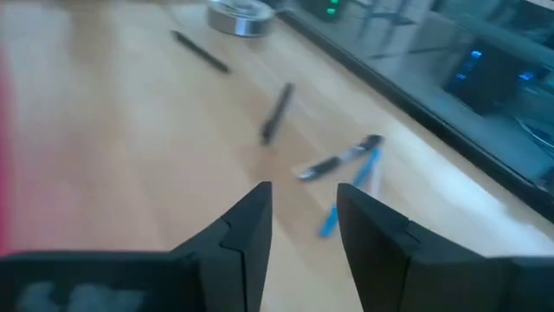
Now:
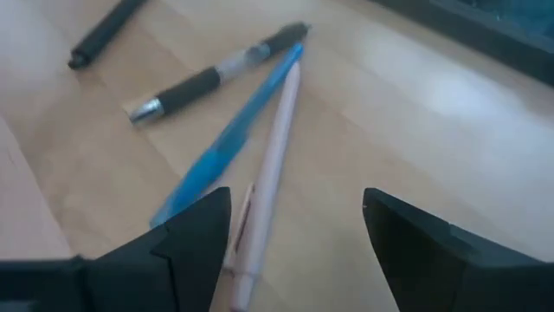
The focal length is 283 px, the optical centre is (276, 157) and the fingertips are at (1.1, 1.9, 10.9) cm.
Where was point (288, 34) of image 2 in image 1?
[373, 142]
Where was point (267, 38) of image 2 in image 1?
[360, 142]
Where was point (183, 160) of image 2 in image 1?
[326, 202]
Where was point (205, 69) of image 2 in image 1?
[331, 156]
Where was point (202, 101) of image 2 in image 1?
[330, 174]
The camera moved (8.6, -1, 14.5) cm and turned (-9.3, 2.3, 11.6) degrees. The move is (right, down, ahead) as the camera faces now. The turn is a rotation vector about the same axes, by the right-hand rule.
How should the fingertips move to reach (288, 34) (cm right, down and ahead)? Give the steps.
In image 1: (373, 142)
Lens distortion: small
Corrected for the turn = (373, 142) rotated by (9.3, -2.3, -11.6) degrees = (353, 77)
Disparity in x = 353 − 288 = 65 px
Pixels from centre = 353 − 276 = 77 px
Depth = (focal length × move right − pixels from centre × move ahead) ÷ disparity = (283 × 8.6 − 77 × 14.5) ÷ 65 = (2433.8 − 1116.5) ÷ 65 = 1317.3 ÷ 65 = 20.3 cm
Right of the camera = (x − centre x) × depth ÷ focal length = (288 − 276) × 20.3 ÷ 283 = 0.9 cm
Down from the camera = (y − centre y) × depth ÷ focal length = (34 − 157) × 20.3 ÷ 283 = -8.8 cm
Offset = (right, down, depth) − fingertips = (0.9, -8.8, 20.3) − (1.1, 1.9, 10.9) = (-0.2, -10.7, 9.4) cm
Is that point where the fingertips would close? no
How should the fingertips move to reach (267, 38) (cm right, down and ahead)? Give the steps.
In image 1: (360, 142)
Lens distortion: small
Corrected for the turn = (360, 142) rotated by (9.3, -2.3, -11.6) degrees = (340, 80)
Disparity in x = 340 − 267 = 73 px
Pixels from centre = 340 − 276 = 64 px
Depth = (focal length × move right − pixels from centre × move ahead) ÷ disparity = (283 × 8.6 − 64 × 14.5) ÷ 73 = (2433.8 − 928) ÷ 73 = 1505.8 ÷ 73 = 20.6 cm
Right of the camera = (x − centre x) × depth ÷ focal length = (267 − 276) × 20.6 ÷ 283 = -0.7 cm
Down from the camera = (y − centre y) × depth ÷ focal length = (38 − 157) × 20.6 ÷ 283 = -8.7 cm
Offset = (right, down, depth) − fingertips = (-0.7, -8.7, 20.6) − (1.1, 1.9, 10.9) = (-1.8, -10.6, 9.7) cm
Is that point where the fingertips would close? no
